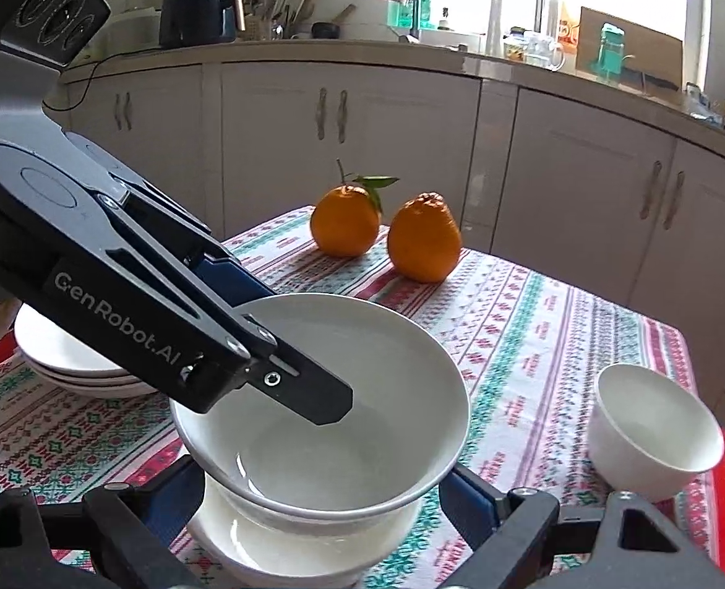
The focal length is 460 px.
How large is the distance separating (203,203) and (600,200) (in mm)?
1183

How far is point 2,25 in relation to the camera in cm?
7.3

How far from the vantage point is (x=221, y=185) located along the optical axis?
4.566 feet

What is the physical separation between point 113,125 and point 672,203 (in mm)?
1776

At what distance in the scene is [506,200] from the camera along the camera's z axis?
106.0cm

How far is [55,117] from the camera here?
1473mm

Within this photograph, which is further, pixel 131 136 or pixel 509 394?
pixel 131 136

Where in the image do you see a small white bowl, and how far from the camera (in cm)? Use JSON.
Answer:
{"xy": [654, 434], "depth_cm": 29.0}

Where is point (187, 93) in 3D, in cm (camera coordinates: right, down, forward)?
(-53.0, -65.3, 129.0)

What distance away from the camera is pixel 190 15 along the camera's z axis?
119.1 cm

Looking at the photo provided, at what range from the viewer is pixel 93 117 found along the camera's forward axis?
1.497 meters

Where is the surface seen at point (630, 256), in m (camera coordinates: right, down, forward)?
(0.637, -0.110, 0.968)

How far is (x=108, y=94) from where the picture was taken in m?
1.419

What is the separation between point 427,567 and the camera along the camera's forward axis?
0.207 m

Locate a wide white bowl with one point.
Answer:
(339,429)

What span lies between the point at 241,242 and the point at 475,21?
4.418 ft

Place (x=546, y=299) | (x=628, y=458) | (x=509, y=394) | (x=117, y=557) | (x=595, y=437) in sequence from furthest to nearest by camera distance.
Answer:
(x=546, y=299), (x=509, y=394), (x=595, y=437), (x=628, y=458), (x=117, y=557)

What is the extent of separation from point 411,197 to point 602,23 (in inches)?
34.53

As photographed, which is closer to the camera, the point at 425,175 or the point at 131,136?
the point at 425,175
